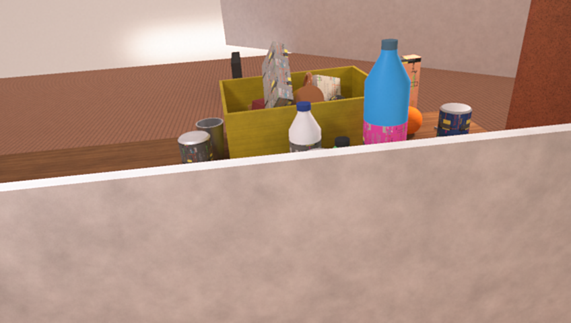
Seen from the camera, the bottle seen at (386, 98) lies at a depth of 738 mm.
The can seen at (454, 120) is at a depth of 941 mm.
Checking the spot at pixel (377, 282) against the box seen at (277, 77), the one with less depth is the spot at pixel (377, 282).
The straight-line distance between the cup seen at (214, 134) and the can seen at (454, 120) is 591 mm.
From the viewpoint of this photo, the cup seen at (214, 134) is 991 mm away.
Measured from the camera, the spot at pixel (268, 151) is 896 mm away.
